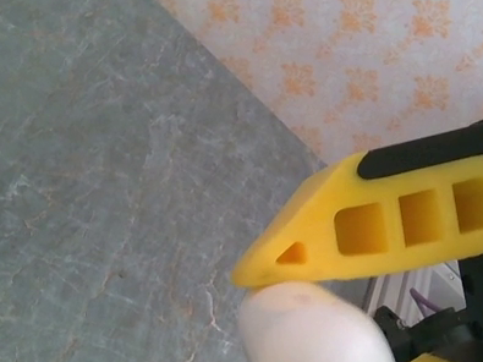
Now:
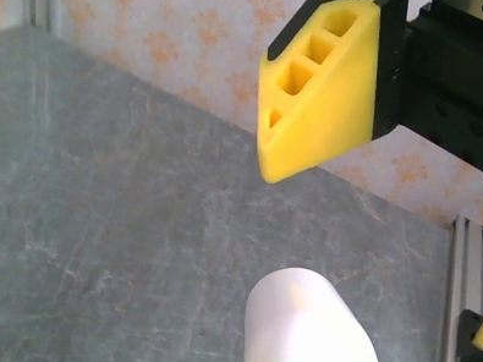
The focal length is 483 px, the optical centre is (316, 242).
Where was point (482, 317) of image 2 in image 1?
[396, 317]
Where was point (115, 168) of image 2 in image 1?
[56, 53]
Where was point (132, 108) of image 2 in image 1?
out of view
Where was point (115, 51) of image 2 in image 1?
out of view
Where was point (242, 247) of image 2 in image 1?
[183, 187]
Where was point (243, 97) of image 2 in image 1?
[219, 15]
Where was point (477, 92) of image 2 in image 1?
moved
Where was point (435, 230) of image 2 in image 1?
hidden
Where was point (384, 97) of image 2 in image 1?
moved
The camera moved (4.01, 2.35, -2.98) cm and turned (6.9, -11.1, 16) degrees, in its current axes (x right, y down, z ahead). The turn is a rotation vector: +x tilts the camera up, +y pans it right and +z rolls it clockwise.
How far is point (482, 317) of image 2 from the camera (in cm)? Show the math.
Match in image 1: (396, 317)
Lens distortion: small
With the camera's turn undone = (396, 317) rotated by (-6.9, 11.1, -16) degrees = (527, 342)
Parallax in x = 527 - 482 = 45 px
Pixels from centre = 527 - 316 = 211 px
Depth = (focal length * move right - pixels from centre * move ahead) / parallax = (483 * 4.01 - 211 * (-2.98)) / 45 = (1936.83 - (-628.78)) / 45 = 2565.61 / 45 = 57.0 cm
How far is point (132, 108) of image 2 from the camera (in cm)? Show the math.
Match in image 1: out of view, so can't triangulate
Depth by eye ~ 64.8 cm
